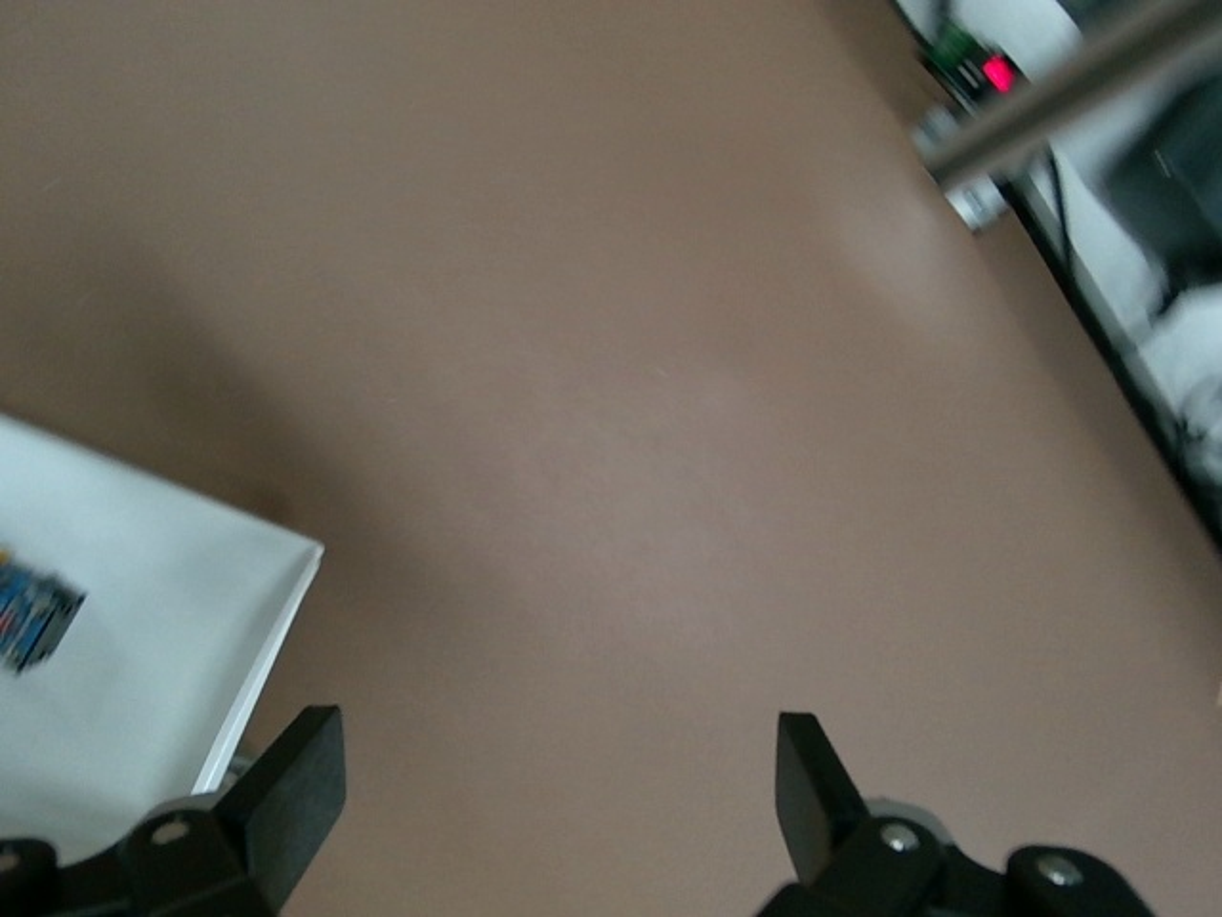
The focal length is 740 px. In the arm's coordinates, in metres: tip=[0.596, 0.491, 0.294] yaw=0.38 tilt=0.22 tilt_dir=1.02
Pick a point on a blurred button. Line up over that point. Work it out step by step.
Blurred button: at (29, 616)
Where the gripper would land: (509, 565)
Offset right in the image ≈ -0.215 m
Offset up in the image ≈ -0.002 m
Image right, in the arm's axes = (cos(yaw), sin(yaw)) = (cos(0.38), sin(0.38)) = (0.929, 0.371)
Image up, in the arm's axes = (-sin(yaw), cos(yaw)) = (-0.371, 0.929)
Move = offset right × image right + offset up × image up = -0.215 × (0.929, 0.371) + (-0.002) × (-0.371, 0.929) = (-0.199, -0.082) m
New position = tip + move = (0.596, 0.491) + (-0.199, -0.082) = (0.397, 0.409) m
Length of the move = √((-0.199)² + (-0.082)²) = 0.215 m
Lined up before moving (within 0.02 m)? 0.215 ≥ 0.02, so no
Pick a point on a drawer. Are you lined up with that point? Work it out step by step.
Drawer: at (134, 650)
Where the gripper would land: (509, 565)
Offset right in the image ≈ -0.181 m
Offset up in the image ≈ -0.025 m
Image right, in the arm's axes = (cos(yaw), sin(yaw)) = (cos(0.38), sin(0.38)) = (0.929, 0.371)
Image up, in the arm's axes = (-sin(yaw), cos(yaw)) = (-0.371, 0.929)
Move = offset right × image right + offset up × image up = -0.181 × (0.929, 0.371) + (-0.025) × (-0.371, 0.929) = (-0.159, -0.090) m
New position = tip + move = (0.596, 0.491) + (-0.159, -0.090) = (0.437, 0.401) m
Length of the move = √((-0.159)² + (-0.090)²) = 0.183 m
Lined up (within 0.02 m)? 0.183 ≥ 0.02, so no
